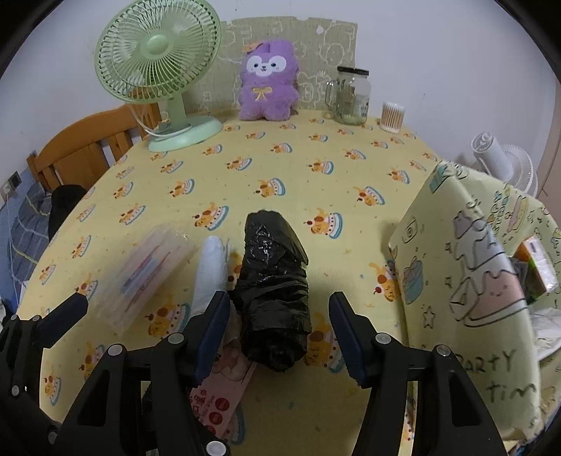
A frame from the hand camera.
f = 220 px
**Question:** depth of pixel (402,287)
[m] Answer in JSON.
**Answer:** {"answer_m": 0.14}

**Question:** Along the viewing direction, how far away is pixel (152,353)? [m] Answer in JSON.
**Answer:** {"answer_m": 0.06}

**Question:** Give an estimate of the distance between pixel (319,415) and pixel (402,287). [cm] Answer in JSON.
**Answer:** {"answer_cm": 11}

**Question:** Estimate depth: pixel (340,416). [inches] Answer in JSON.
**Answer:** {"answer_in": 4}

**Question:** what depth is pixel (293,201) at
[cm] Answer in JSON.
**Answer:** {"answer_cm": 23}

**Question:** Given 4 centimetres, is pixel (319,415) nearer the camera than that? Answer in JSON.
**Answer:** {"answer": false}

